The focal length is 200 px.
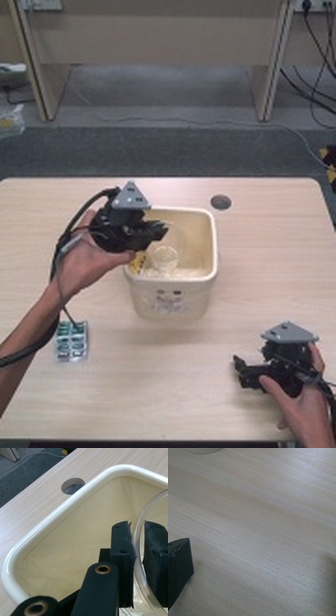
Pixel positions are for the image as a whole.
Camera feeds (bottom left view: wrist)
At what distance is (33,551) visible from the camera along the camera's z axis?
0.552 ft

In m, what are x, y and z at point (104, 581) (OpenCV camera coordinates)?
(0.007, 0.016, 0.066)

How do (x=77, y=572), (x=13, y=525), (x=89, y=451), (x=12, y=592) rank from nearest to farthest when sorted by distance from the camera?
(x=12, y=592) → (x=77, y=572) → (x=13, y=525) → (x=89, y=451)

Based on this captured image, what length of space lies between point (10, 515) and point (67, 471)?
149mm

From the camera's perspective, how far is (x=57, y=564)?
7.89 inches

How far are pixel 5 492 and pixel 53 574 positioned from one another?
1.40m

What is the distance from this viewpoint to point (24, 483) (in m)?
1.48

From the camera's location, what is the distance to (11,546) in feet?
1.18

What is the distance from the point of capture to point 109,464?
42.4 cm

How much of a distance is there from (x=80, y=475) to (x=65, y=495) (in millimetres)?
60

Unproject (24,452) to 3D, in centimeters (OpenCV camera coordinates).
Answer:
(-48.3, -66.0, 170.7)

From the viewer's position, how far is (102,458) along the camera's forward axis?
1.445ft

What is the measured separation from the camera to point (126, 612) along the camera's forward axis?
0.25 metres

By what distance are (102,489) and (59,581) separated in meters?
0.10

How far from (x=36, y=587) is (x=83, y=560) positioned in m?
0.06

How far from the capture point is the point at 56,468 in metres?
0.45

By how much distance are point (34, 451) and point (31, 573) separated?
170.6 cm

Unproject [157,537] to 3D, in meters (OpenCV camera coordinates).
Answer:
(0.035, 0.003, 0.088)

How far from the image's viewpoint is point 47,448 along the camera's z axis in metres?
1.67

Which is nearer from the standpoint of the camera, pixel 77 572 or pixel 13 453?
pixel 77 572

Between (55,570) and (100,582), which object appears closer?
(100,582)

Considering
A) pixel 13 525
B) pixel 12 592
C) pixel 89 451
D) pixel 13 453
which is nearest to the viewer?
pixel 12 592

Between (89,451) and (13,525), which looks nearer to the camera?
(13,525)
